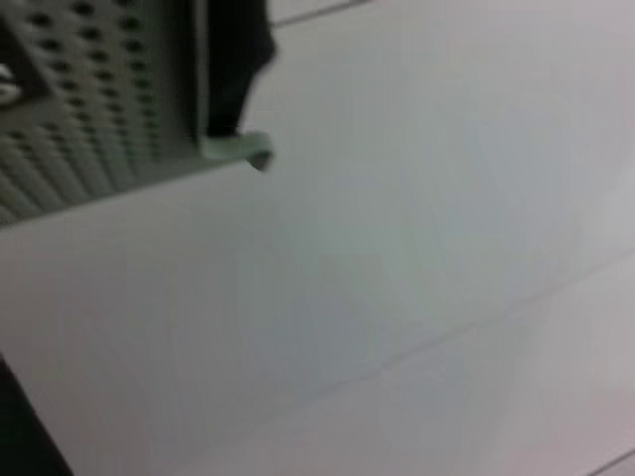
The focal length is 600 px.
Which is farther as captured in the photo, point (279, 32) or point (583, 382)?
point (583, 382)

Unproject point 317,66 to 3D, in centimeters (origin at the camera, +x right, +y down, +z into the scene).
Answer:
(0.5, -14.6, 50.8)

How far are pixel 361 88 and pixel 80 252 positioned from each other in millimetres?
273

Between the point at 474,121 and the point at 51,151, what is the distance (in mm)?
477

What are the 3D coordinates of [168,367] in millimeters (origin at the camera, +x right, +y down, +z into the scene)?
(-127, 112, 539)

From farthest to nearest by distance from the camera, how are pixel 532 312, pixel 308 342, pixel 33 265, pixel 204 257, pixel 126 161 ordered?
1. pixel 532 312
2. pixel 308 342
3. pixel 204 257
4. pixel 33 265
5. pixel 126 161

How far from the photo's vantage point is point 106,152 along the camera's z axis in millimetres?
228

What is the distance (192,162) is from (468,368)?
0.56 meters

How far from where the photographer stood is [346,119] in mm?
541

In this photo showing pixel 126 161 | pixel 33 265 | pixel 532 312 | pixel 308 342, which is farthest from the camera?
pixel 532 312

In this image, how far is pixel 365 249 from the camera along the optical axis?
602 millimetres

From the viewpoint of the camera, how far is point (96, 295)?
1.584 ft

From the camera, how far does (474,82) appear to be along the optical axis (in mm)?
586

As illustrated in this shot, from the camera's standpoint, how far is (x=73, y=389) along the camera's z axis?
50.0cm

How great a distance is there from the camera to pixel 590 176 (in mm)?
704

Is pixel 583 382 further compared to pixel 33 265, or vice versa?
pixel 583 382

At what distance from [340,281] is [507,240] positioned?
0.698 ft

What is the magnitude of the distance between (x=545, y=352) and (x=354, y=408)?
11.09 inches

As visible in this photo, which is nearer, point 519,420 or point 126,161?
point 126,161

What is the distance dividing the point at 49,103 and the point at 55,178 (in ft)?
0.20

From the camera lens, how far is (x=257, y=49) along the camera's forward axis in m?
0.18

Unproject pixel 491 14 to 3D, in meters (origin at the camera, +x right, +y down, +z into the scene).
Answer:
(0.167, -0.210, 0.564)

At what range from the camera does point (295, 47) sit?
49.3cm
